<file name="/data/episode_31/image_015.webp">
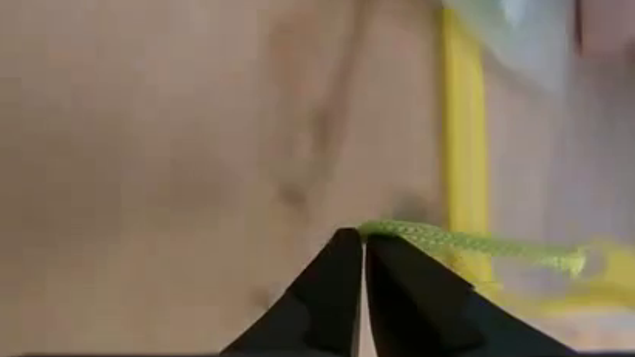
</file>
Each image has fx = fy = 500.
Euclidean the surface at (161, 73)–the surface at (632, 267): 7.0 inches
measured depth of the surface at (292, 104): 4.9 inches
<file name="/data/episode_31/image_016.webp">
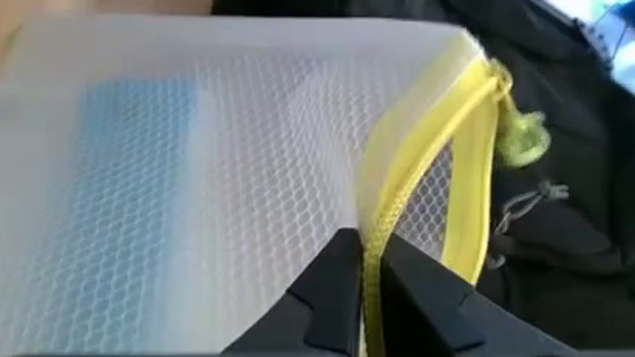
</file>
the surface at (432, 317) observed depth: 2.6 inches
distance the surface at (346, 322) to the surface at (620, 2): 145.1 inches
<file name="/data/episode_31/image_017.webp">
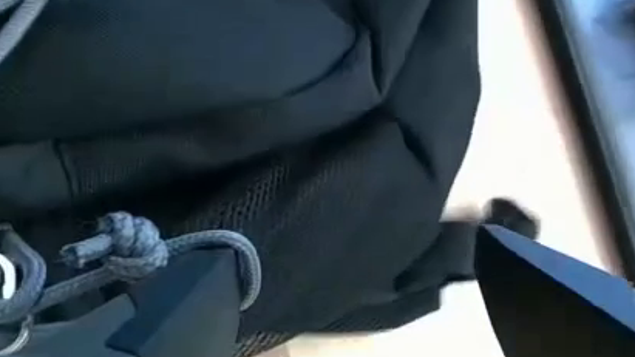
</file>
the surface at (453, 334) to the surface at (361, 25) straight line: 7.1 inches
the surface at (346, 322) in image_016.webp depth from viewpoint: 2.5 inches
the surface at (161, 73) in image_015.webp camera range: 4.4 inches
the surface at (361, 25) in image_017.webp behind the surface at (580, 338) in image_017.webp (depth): 4.7 inches
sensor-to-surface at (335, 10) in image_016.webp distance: 11.4 inches
